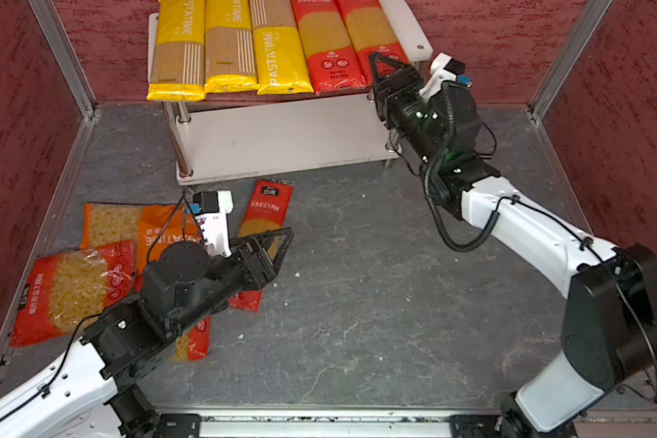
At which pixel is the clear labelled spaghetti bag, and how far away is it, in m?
(333, 60), 0.783 m
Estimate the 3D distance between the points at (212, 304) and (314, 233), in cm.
42.7
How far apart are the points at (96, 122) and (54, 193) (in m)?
0.21
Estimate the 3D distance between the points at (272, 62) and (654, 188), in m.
0.75
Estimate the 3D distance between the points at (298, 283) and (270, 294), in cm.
5.9
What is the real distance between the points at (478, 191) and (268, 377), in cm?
48.8
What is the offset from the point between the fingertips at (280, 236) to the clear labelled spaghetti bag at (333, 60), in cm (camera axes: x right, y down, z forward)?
8.5, -27.9, 7.2
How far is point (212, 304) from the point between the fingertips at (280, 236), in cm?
15.3
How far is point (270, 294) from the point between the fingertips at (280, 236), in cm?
25.1
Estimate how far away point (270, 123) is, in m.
1.12
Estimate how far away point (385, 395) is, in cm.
80.2
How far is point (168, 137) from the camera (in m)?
0.90
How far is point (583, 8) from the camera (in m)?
1.04
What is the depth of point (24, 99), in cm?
98.9
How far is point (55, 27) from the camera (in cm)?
105.9
